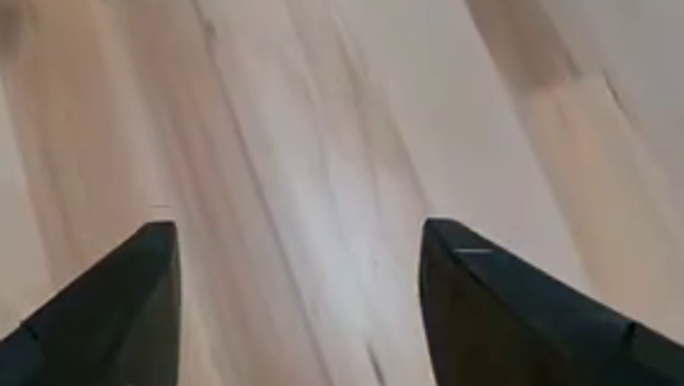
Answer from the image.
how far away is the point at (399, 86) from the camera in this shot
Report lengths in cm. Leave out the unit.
29.5
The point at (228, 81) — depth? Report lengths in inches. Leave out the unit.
11.2
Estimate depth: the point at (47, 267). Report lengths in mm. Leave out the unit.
259
